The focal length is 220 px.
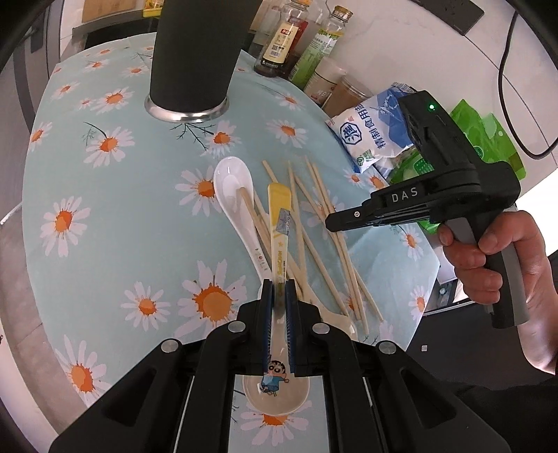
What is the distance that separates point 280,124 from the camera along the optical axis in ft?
0.921

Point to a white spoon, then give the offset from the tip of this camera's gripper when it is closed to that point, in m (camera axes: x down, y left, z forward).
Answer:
[231,184], offset (-0.077, 0.043, 0.053)

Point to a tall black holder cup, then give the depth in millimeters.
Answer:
[195,59], 153 millimeters

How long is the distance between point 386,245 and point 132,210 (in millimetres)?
290

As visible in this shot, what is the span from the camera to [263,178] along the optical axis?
22.3 cm

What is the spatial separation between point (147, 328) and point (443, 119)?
27.2 centimetres

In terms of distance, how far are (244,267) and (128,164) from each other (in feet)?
0.510

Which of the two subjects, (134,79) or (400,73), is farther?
(400,73)

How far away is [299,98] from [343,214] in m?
0.271

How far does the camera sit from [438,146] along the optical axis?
0.122 meters

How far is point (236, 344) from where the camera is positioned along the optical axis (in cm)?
7.1

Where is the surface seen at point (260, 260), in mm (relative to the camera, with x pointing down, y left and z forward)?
(23, 17, 180)

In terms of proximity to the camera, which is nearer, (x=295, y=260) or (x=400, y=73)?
(x=295, y=260)

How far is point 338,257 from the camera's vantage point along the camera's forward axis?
21.8cm

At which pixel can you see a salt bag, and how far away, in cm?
(377, 136), 29.5 cm

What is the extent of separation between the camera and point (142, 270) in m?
0.139

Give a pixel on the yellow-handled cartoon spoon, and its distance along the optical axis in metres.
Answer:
(279, 223), 0.142 metres

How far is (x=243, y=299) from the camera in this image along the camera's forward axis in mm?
163

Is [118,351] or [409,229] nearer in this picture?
[118,351]

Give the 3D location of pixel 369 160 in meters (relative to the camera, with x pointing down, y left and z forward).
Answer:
(-0.112, -0.137, 0.300)

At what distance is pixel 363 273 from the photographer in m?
0.223
